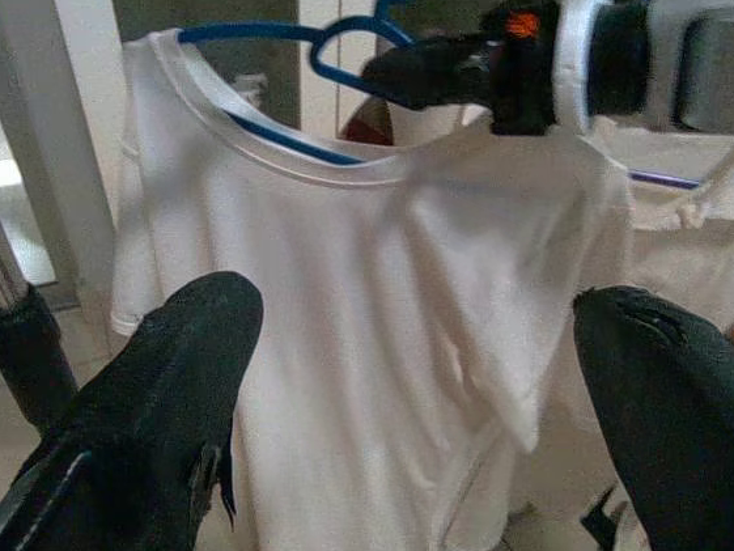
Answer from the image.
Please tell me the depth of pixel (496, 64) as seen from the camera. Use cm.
22.6 centimeters
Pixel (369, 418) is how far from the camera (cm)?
47.4 centimeters
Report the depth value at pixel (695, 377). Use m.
0.070 meters
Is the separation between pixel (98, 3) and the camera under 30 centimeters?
no
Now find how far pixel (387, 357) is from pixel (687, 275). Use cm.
24.2 centimeters
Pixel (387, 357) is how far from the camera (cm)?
43.1 centimeters
